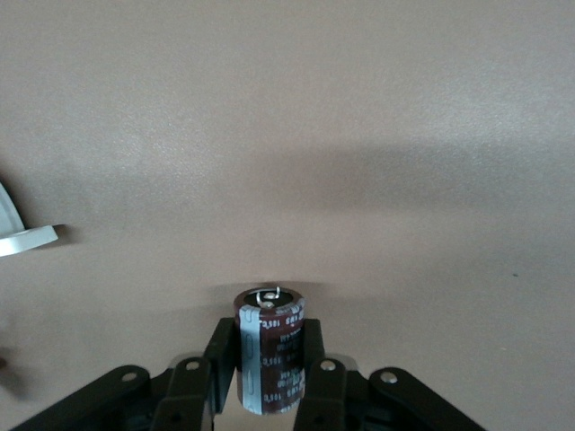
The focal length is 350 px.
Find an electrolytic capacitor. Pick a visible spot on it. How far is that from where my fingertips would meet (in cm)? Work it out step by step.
Where the fingertips would meet: at (268, 350), depth ~ 16.4 cm
Electrolytic capacitor: at (269, 346), depth ~ 14.4 cm
Forward = object depth - fingertip depth = 14.4 - 16.4 = -2.0 cm
Right of the fingertips ~ 0.2 cm
Down from the fingertips ~ -1.0 cm
Distance = sqrt(forward**2 + right**2 + down**2) = sqrt((-2.0)**2 + 0.2**2 + (-1.0)**2) = 2.2 cm
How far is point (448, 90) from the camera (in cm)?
15.9
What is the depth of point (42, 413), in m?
0.093
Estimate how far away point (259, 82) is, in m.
0.159
